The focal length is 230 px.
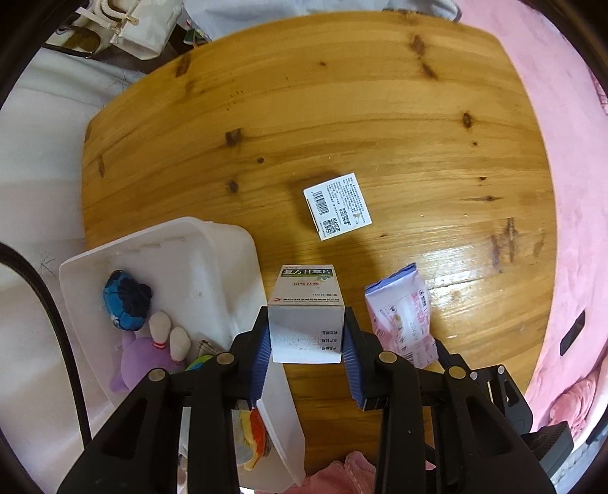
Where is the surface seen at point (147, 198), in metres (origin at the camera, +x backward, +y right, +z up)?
(-0.245, -0.201, 0.069)

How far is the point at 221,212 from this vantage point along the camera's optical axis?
0.234 m

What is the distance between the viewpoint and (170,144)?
234 mm

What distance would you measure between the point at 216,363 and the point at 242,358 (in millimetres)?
11

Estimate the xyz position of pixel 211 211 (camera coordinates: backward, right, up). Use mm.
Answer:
(-235, -100, 44)

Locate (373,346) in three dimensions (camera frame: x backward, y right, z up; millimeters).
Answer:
(-86, 28, -38)

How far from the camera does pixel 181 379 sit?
0.222 feet

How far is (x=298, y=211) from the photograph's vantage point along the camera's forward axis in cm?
21.8

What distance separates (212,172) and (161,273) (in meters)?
0.128

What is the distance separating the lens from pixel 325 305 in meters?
0.108

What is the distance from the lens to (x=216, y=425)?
48mm

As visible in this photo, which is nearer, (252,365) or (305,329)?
(252,365)

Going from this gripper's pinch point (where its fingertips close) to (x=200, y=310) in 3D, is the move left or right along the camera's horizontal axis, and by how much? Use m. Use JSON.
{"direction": "left", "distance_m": 0.112}

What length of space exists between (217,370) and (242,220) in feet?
0.596

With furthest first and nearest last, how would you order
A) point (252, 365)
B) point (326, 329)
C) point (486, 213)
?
1. point (486, 213)
2. point (326, 329)
3. point (252, 365)

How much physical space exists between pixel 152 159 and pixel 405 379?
1.093ft

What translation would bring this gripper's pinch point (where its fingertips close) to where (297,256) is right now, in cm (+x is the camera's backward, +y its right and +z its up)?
(-9.3, -0.6, 3.0)

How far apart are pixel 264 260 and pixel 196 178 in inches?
4.86

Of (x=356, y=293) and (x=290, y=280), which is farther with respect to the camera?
(x=356, y=293)

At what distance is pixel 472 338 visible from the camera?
184mm

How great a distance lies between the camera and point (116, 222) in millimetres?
259

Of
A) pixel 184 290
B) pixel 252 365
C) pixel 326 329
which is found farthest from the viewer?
pixel 184 290

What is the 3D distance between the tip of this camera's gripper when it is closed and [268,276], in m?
0.106

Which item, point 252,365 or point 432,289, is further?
point 432,289

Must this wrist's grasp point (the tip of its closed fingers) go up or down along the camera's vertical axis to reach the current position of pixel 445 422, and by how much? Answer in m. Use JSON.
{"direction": "down", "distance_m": 0.021}

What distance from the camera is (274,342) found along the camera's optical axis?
113 millimetres

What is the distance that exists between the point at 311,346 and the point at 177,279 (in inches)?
7.37
